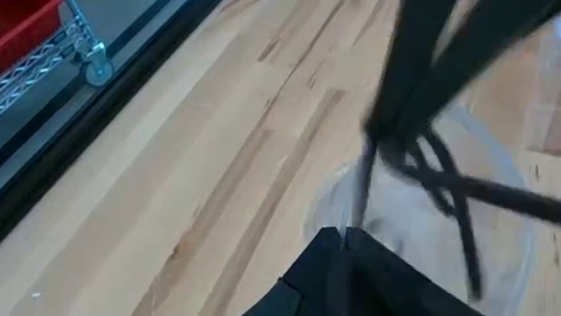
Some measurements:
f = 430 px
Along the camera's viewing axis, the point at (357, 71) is 42.6 cm out.
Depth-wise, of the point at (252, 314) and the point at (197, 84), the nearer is the point at (252, 314).
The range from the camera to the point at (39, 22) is 145.4 cm.
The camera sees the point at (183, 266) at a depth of 31.8 cm.
